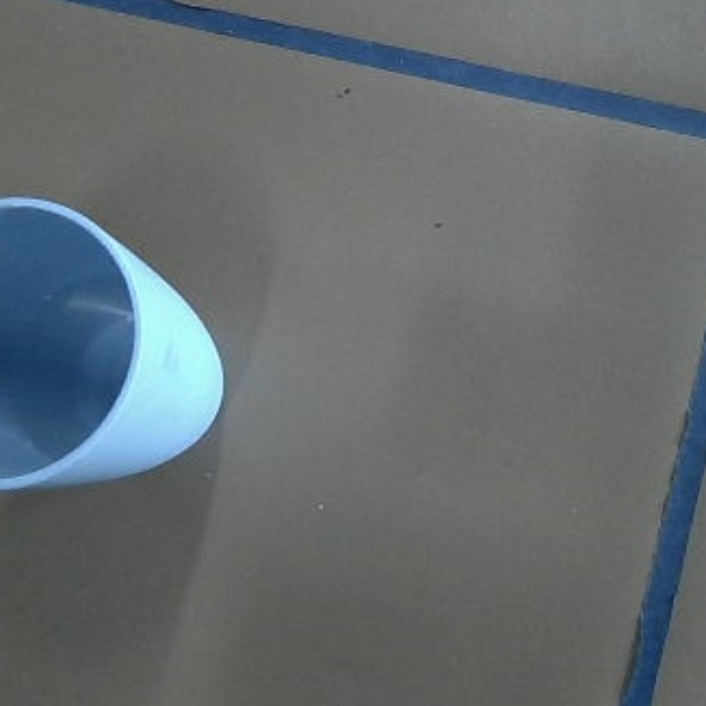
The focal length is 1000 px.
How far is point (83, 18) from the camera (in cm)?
40.3
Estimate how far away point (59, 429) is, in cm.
35.6
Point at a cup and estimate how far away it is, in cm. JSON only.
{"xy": [35, 358], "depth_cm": 34.8}
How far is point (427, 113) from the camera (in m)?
0.383
